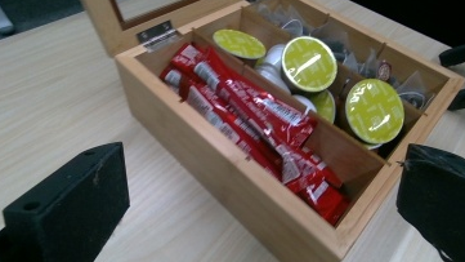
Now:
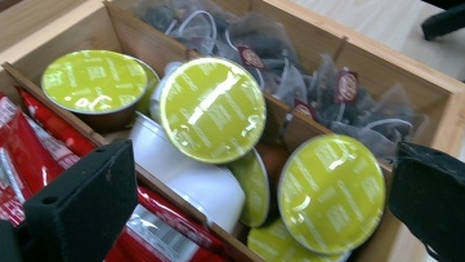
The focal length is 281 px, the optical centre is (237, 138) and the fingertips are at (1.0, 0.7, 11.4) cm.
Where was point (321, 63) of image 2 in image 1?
[368, 57]
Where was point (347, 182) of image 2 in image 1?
[383, 105]
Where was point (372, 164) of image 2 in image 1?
[398, 100]
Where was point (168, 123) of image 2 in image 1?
[285, 65]
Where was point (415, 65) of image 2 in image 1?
[428, 62]
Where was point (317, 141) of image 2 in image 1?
[367, 80]
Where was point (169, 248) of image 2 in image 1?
[288, 117]
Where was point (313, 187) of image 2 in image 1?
[364, 103]
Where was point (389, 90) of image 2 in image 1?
[410, 76]
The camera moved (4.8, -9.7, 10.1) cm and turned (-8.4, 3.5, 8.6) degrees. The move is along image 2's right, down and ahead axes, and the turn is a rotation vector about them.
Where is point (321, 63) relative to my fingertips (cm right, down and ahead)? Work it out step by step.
Match in image 1: (368, 57)
Lens distortion: small
With the camera's turn undone = (368, 57) rotated by (8.4, -3.5, -8.6) degrees = (338, -6)
Parallax in y = -6 - 63 = -69 px
Pixels from centre = -6 - 138 = -144 px
Depth = (focal length * move down - pixels from centre * move ahead) / parallax = (281 * (-9.7) - (-144) * 10.1) / (-69) = (-2725.7 - (-1454.4)) / (-69) = -1271.3 / (-69) = 18.4 cm
Right of the camera = (x - centre x) * depth / focal length = (321 - 237) * 18.4 / 281 = 5.5 cm
Down from the camera = (y - centre y) * depth / focal length = (63 - 138) * 18.4 / 281 = -4.9 cm
Offset = (right, down, depth) - fingertips = (5.5, -4.9, 18.4) - (1.0, 0.7, 11.4) = (4.5, -5.6, 7.0) cm
Is that point where the fingertips would close? no
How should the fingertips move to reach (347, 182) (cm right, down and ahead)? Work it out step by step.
Match in image 1: (383, 105)
Lens distortion: small
With the camera's turn undone = (383, 105) rotated by (8.4, -3.5, -8.6) degrees = (357, 43)
Parallax in y = 43 - 182 = -139 px
Pixels from centre = 43 - 138 = -95 px
Depth = (focal length * move down - pixels from centre * move ahead) / parallax = (281 * (-9.7) - (-95) * 10.1) / (-139) = (-2725.7 - (-959.5)) / (-139) = -1766.2 / (-139) = 12.7 cm
Right of the camera = (x - centre x) * depth / focal length = (347 - 237) * 12.7 / 281 = 5.0 cm
Down from the camera = (y - centre y) * depth / focal length = (182 - 138) * 12.7 / 281 = 2.0 cm
Offset = (right, down, depth) - fingertips = (5.0, 2.0, 12.7) - (1.0, 0.7, 11.4) = (4.0, 1.3, 1.3) cm
Is that point where the fingertips would close? maybe
